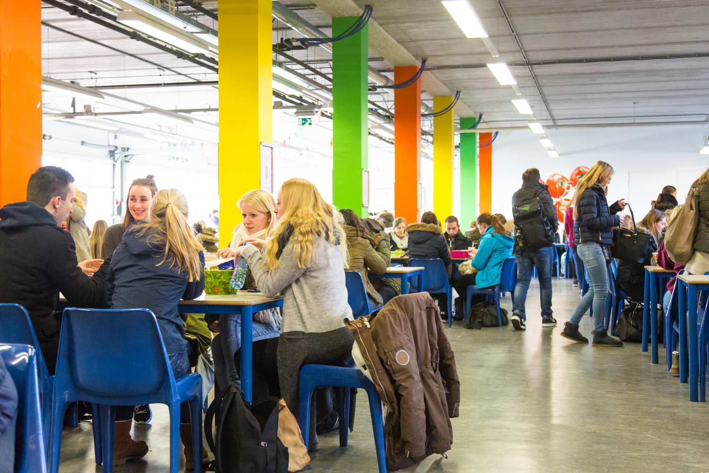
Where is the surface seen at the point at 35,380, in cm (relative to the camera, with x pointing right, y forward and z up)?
(-59, 116, -26)

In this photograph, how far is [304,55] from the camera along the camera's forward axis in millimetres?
10789

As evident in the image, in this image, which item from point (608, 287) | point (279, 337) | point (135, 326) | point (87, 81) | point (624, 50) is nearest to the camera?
point (135, 326)

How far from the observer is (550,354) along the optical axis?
203 inches

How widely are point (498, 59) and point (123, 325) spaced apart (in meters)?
6.84

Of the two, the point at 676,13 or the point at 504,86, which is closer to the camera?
the point at 676,13

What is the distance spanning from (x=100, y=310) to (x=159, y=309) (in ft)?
1.13

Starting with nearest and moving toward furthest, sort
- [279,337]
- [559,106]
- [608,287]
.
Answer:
[279,337] → [608,287] → [559,106]

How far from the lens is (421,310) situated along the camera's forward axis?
255cm

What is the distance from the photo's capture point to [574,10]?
8398mm

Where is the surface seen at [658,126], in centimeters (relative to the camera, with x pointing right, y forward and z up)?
(850, 1758, 308)

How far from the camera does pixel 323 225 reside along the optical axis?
2746mm

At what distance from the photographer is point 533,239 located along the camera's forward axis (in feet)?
20.4

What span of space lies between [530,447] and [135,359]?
185 cm

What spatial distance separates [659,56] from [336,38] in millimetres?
6088

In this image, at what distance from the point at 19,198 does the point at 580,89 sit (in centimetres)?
1192

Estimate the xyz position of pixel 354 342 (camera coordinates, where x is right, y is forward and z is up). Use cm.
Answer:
(0, 248, -42)

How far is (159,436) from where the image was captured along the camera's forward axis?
3213 millimetres

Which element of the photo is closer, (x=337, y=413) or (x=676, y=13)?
(x=337, y=413)

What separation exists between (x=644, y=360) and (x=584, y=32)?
617 centimetres

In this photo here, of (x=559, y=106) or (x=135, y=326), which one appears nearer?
(x=135, y=326)

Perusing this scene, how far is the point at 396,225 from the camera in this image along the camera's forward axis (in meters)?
8.91

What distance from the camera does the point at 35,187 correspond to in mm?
2861
